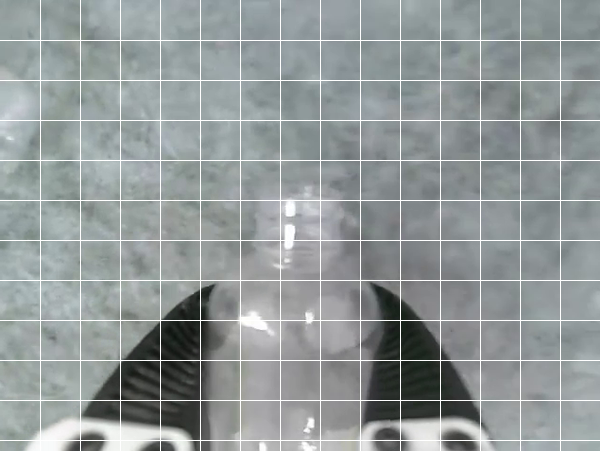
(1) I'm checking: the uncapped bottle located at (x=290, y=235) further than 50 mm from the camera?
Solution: Yes.
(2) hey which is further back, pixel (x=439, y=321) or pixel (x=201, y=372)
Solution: Pixel (x=439, y=321).
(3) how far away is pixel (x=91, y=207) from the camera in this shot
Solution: 125 mm.
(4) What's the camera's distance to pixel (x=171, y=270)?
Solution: 132 mm.
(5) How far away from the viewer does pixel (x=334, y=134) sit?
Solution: 122 mm.
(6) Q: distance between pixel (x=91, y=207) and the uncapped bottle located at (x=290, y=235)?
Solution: 59 mm.
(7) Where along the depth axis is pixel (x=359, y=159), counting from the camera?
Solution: 124 mm.
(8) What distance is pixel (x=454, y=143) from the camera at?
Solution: 124 mm.
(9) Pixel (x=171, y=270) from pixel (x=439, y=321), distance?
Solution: 89 mm.
